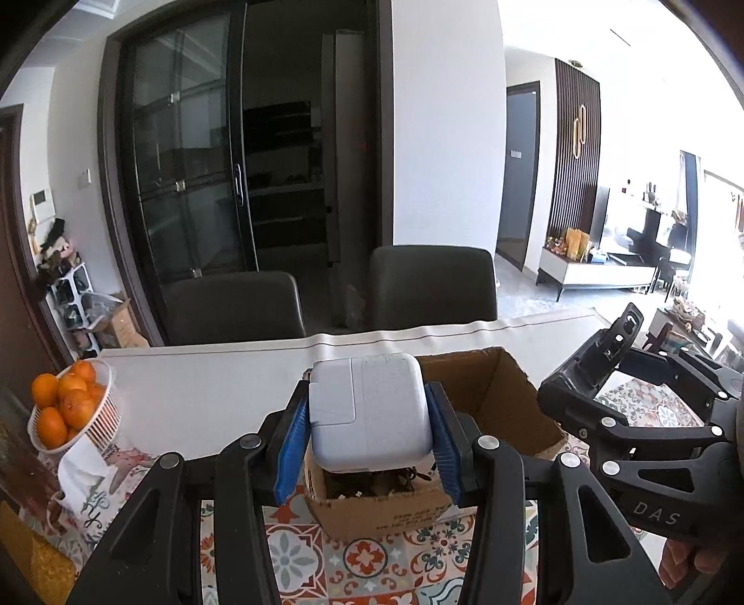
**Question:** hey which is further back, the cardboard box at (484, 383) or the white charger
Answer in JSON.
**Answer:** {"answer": "cardboard box"}

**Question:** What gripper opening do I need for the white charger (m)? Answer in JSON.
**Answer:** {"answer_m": 0.042}

